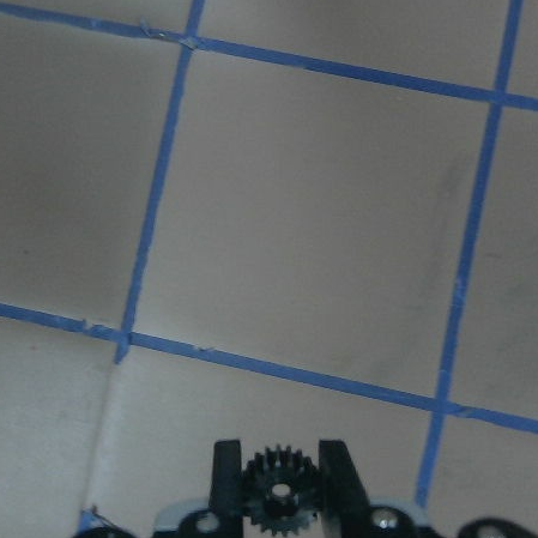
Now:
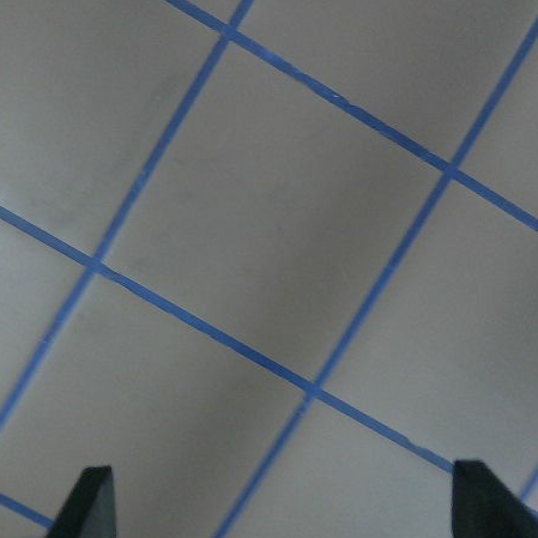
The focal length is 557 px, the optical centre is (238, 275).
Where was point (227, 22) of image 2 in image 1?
[492, 88]
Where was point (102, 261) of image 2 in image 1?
[448, 399]
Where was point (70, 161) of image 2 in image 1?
[374, 297]
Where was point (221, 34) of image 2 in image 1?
[490, 102]
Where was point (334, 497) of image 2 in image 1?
out of view
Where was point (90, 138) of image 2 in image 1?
[388, 264]
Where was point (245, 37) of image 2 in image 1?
[518, 97]
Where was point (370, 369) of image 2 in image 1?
out of view
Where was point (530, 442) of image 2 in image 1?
out of view
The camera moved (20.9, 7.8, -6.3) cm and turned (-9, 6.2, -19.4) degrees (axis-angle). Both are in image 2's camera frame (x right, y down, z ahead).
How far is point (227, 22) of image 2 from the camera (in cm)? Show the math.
Same point in image 1: (492, 88)
Lens distortion: small
Without the rotation = (492, 88) rotated by (9, -6.2, 19.4) degrees = (496, 87)
Parallax in x = 496 - 227 = 269 px
Pixels from centre = 496 - 238 = 258 px
Depth = (focal length * move right - pixels from centre * move ahead) / parallax = (557 * 20.9 - 258 * (-6.3)) / 269 = (11641.3 - (-1625.4)) / 269 = 13266.7 / 269 = 49.3 cm
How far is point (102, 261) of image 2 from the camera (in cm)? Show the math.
Same point in image 1: (448, 399)
Lens distortion: small
Without the rotation = (448, 399) rotated by (9, -6.2, 19.4) degrees = (342, 358)
Parallax in x = 342 - 102 = 240 px
Pixels from centre = 342 - 238 = 104 px
Depth = (focal length * move right - pixels from centre * move ahead) / parallax = (557 * 20.9 - 104 * (-6.3)) / 240 = (11641.3 - (-655.2)) / 240 = 12296.5 / 240 = 51.2 cm
